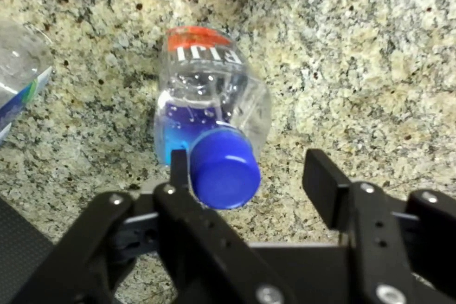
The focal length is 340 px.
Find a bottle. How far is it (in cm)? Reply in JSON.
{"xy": [213, 101], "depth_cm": 16.9}
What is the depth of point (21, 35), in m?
0.258
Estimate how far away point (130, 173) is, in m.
0.357
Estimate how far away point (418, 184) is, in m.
0.375
